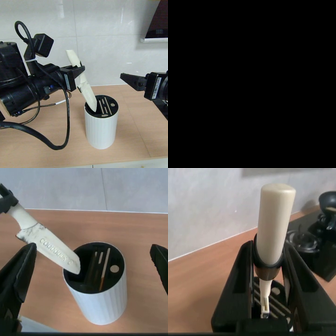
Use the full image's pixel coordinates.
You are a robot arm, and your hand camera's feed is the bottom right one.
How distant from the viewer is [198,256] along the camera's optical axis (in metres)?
0.68

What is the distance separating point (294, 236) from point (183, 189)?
535 mm

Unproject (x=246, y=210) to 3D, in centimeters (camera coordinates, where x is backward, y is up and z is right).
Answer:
(-80.0, 21.7, -2.9)

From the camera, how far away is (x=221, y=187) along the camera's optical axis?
2.111 feet

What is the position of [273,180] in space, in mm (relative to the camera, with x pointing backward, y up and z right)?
(-763, 359, 109)

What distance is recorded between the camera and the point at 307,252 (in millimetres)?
694

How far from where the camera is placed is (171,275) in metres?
0.58

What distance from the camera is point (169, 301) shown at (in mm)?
496

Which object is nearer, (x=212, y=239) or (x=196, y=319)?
(x=196, y=319)

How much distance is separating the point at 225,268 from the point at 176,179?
370 mm

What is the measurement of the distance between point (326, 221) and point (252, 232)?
42.2 centimetres

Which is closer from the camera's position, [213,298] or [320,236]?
[213,298]

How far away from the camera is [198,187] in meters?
0.59

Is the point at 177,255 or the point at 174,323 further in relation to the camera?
the point at 177,255

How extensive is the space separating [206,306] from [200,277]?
13.1cm

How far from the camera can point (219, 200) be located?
2.201 feet

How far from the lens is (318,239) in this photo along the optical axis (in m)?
0.78
